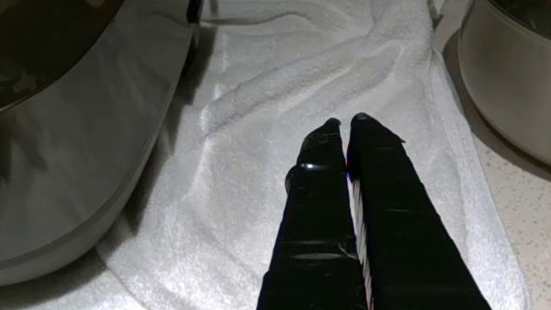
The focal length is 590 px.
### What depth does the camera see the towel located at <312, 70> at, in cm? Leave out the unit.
50.1

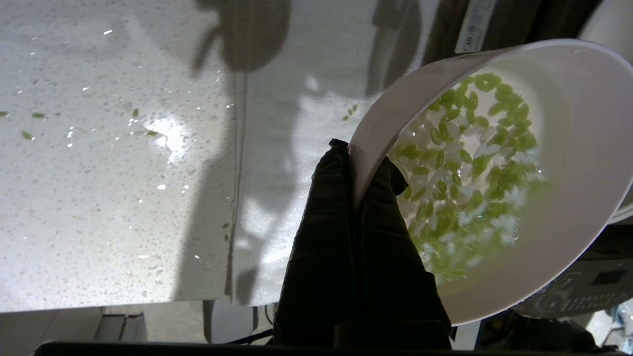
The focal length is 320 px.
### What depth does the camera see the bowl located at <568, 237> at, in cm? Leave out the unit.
16.5

